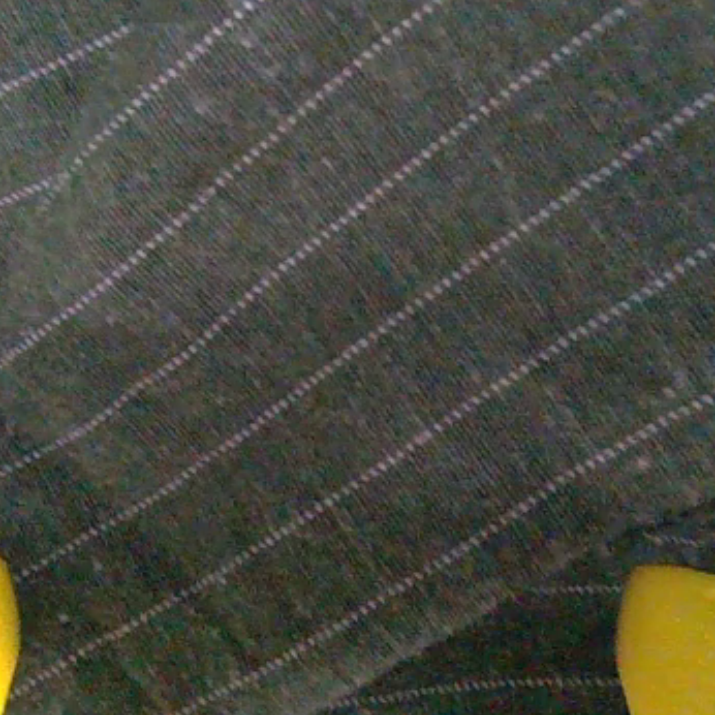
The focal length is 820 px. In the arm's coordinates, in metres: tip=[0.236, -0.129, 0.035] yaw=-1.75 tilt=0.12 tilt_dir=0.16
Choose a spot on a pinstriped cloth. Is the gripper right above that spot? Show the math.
Pinstriped cloth: at (344, 218)
Where the gripper would land: (318, 597)
Gap right in the picture ~ 0.002 m
Gap up in the picture ~ 0.043 m
Picture right, in the arm's axes = (cos(yaw), sin(yaw)) = (cos(-1.75), sin(-1.75)) = (-0.178, -0.984)
Picture up, in the arm's axes = (-sin(yaw), cos(yaw)) = (0.984, -0.178)
Move = gap right * picture right + gap up * picture up = 0.002 * (-0.178, -0.984) + 0.043 * (0.984, -0.178) = (0.042, -0.010) m
Target = tip + move = (0.236, -0.129) + (0.042, -0.010) = (0.278, -0.139) m
Length of the move = sqrt(0.042**2 + (-0.010)**2) = 0.043 m
Lined up (within 0.02 m)? 0.043 >= 0.02, so no
